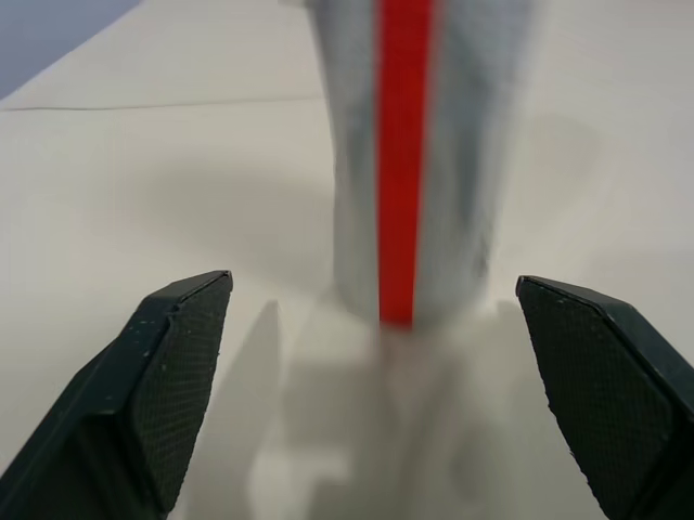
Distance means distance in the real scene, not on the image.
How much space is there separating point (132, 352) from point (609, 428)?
76mm

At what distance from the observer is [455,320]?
0.121 m

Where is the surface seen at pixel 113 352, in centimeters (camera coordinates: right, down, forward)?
(-3.5, 1.4, 6.4)

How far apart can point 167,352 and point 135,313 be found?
1.0 centimetres

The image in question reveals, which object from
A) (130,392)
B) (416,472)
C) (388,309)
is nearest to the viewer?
(130,392)

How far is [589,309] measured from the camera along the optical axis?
0.074 metres

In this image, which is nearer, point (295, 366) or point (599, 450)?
point (599, 450)

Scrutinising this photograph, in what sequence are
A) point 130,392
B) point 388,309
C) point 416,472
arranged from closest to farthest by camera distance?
point 130,392
point 416,472
point 388,309

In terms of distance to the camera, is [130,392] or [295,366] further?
[295,366]

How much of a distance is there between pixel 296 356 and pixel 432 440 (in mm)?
44

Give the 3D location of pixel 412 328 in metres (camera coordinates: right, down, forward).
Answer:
(0.019, 0.019, 0.123)

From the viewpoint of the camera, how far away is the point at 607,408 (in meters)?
0.069

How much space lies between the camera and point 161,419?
66 millimetres

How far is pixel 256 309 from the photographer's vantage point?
13.7 cm

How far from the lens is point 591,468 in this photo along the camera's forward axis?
7.1cm

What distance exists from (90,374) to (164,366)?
0.033 feet

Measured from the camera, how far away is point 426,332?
0.399 ft

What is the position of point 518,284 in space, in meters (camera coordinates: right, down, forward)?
(0.041, 0.005, 0.102)

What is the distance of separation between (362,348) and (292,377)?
22mm

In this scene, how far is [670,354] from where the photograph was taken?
0.064m

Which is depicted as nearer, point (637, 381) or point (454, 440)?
point (637, 381)

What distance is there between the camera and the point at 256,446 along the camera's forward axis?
10.8cm

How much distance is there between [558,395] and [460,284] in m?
0.046
